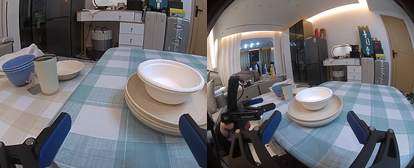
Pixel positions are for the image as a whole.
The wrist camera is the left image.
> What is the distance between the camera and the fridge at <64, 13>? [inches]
Looks like 80.9 inches.
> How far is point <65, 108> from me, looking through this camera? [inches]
It's roughly 11.5 inches from the lens.
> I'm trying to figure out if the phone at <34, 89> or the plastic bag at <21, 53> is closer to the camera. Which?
The phone is nearer.
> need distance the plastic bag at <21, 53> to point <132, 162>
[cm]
Around 89.6 centimetres, point to point.
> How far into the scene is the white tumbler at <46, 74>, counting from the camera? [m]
It's 0.493 metres away.
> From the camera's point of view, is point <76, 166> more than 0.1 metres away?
yes
